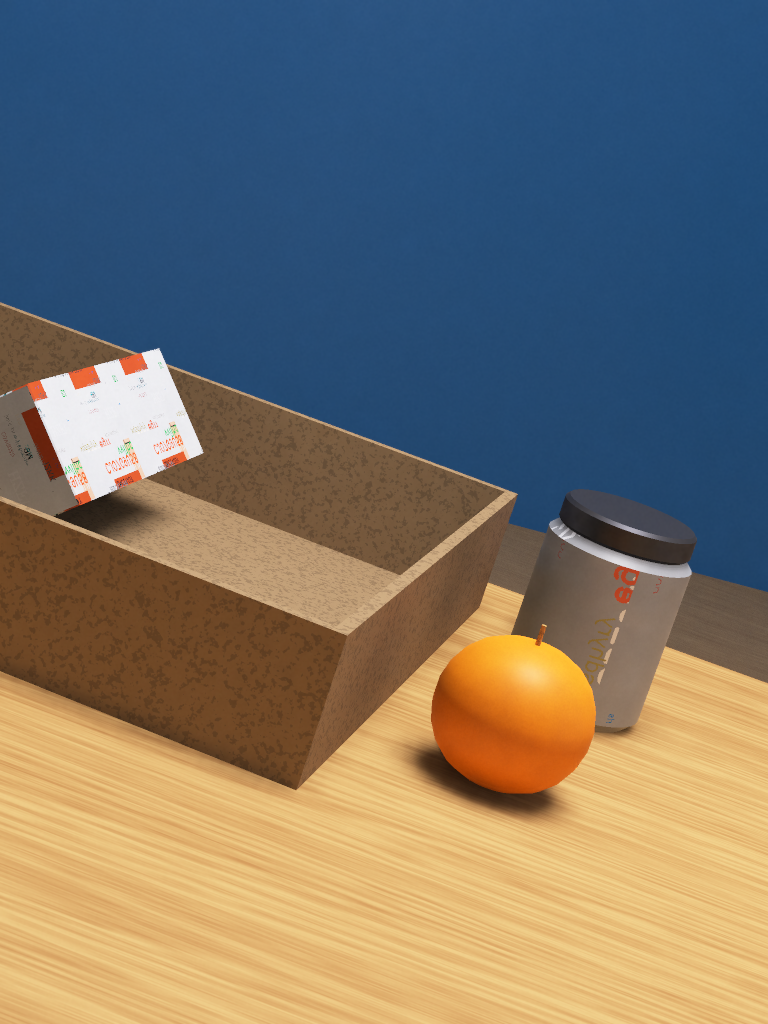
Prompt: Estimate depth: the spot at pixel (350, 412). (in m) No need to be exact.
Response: Roughly 4.4 m.

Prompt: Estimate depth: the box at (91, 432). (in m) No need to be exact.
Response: Roughly 1.2 m.

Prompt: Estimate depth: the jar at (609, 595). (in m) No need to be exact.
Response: Roughly 1.2 m.

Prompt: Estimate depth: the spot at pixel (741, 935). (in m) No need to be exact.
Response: Roughly 1.0 m.

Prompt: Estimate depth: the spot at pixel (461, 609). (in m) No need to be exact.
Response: Roughly 1.3 m.

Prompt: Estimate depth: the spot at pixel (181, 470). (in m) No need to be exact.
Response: Roughly 1.4 m.

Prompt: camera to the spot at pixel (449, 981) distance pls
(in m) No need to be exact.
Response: Roughly 0.8 m.

